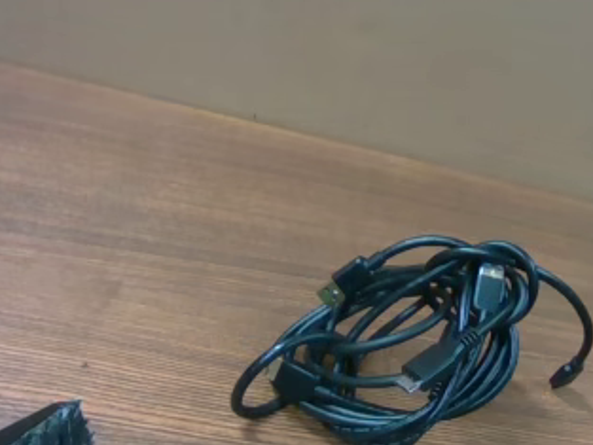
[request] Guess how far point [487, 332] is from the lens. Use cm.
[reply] 27.9cm
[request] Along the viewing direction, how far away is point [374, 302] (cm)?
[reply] 33.5cm
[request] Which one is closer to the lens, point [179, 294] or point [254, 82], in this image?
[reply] point [179, 294]
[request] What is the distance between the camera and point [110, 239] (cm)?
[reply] 40.9cm
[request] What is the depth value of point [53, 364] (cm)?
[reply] 31.7cm
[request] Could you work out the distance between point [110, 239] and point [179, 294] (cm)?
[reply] 6.5cm
